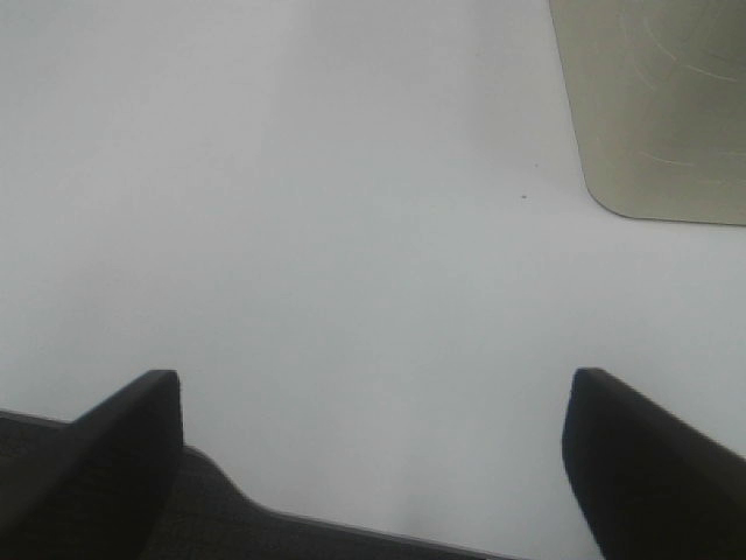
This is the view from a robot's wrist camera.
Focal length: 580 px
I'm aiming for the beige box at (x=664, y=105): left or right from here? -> right
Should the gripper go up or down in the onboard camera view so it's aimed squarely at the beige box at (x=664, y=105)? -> up
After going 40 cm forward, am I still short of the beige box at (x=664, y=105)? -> No.
